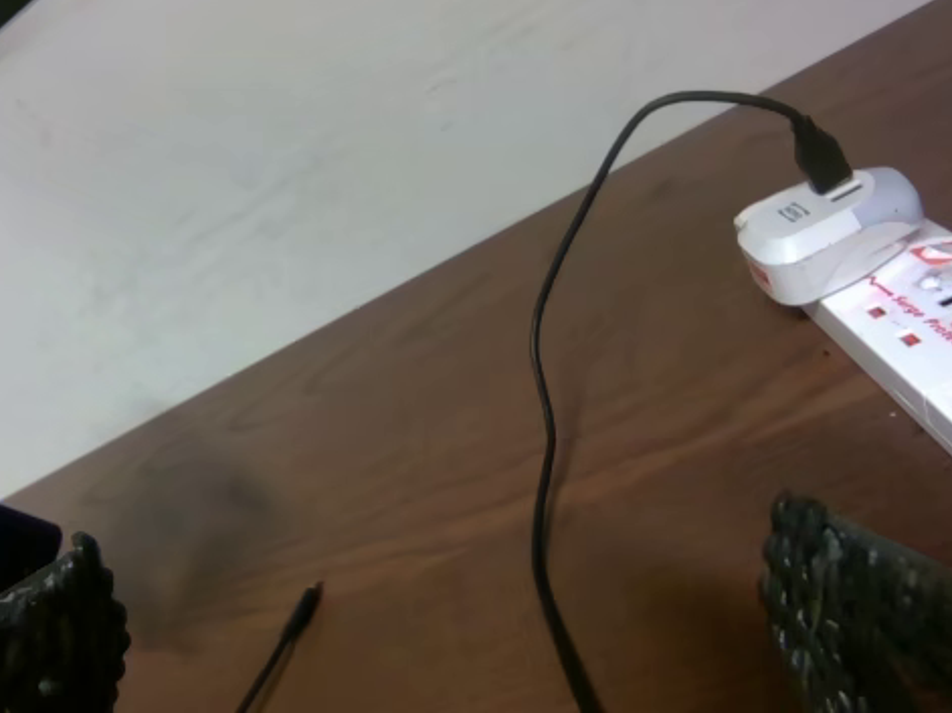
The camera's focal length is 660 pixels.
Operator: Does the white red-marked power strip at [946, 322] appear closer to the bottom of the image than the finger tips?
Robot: No.
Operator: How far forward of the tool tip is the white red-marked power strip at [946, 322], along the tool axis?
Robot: About 15.8 cm.
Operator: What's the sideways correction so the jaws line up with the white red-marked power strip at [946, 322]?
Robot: Right by 19.9 cm.
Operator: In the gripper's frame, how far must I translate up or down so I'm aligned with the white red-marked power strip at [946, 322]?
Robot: Down by 2.3 cm.
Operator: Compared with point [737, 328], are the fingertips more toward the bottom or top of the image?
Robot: Bottom.
